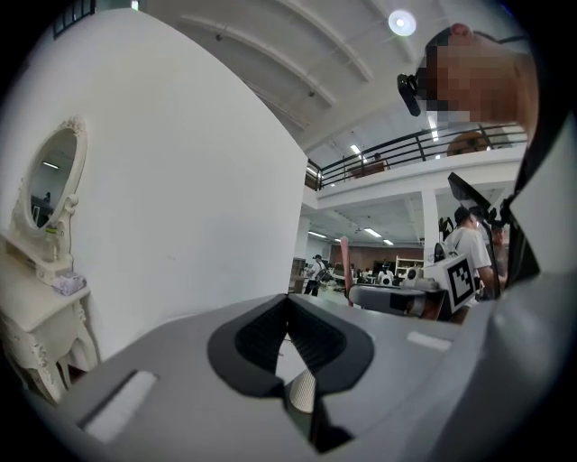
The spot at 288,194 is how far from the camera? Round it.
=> The spot at 288,194 sits about 40 in away.
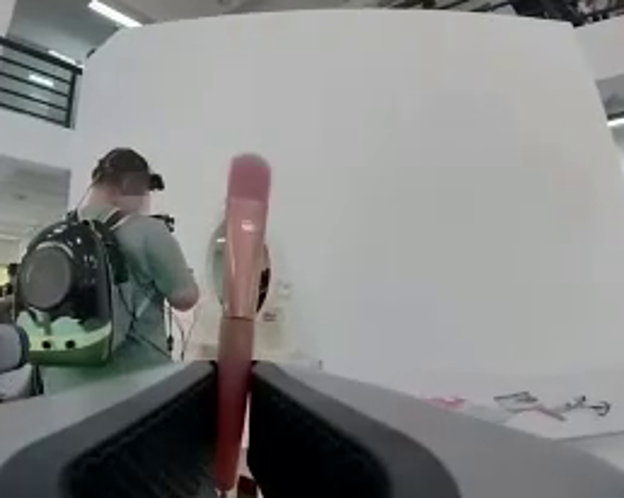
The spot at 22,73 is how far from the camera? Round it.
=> The spot at 22,73 sits about 112 in away.
